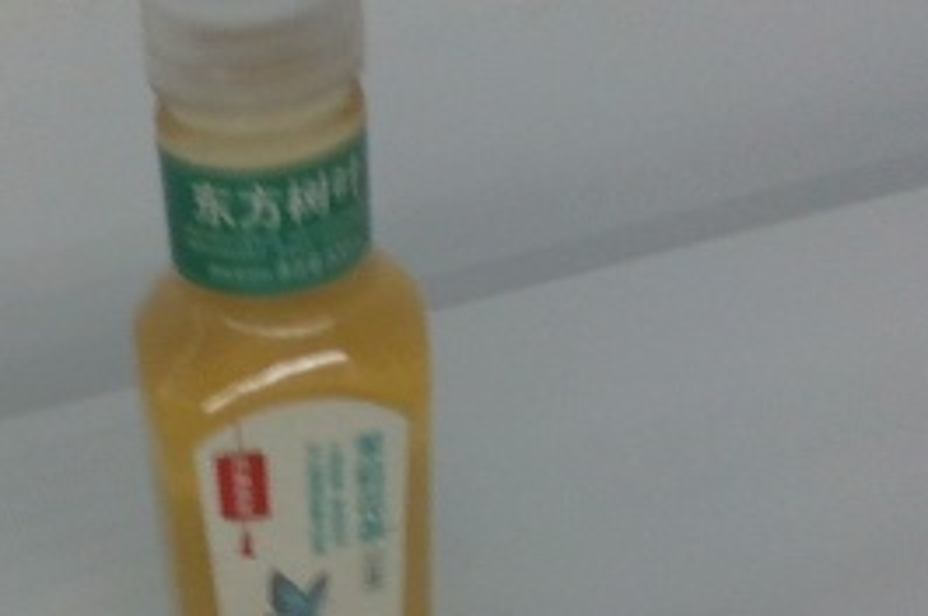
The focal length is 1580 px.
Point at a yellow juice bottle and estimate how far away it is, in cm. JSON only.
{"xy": [281, 323], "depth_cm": 30.7}
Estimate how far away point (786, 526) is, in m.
0.460
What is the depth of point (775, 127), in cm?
60.0
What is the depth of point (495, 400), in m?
0.517
